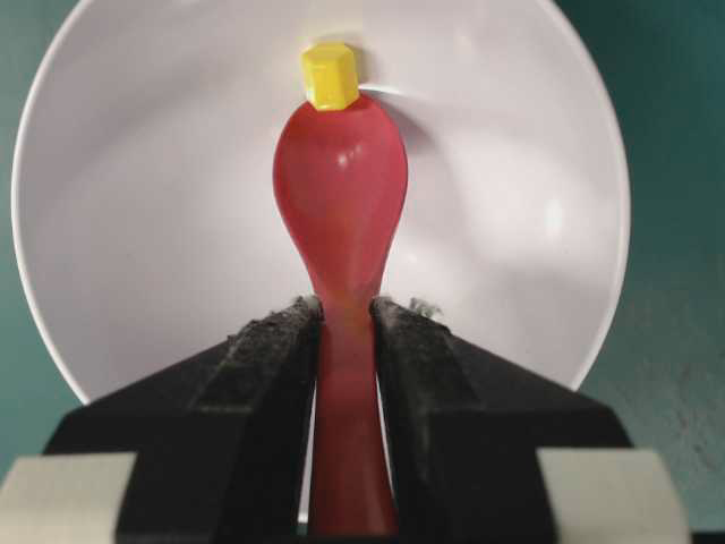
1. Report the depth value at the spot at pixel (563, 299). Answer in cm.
20.4 cm
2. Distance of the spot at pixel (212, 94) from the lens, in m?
0.223 m
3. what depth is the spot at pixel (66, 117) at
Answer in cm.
20.2 cm
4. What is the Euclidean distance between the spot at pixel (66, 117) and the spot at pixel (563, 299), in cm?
14.6 cm
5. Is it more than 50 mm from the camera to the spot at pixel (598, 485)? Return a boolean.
true
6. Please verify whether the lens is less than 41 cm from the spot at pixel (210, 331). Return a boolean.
true
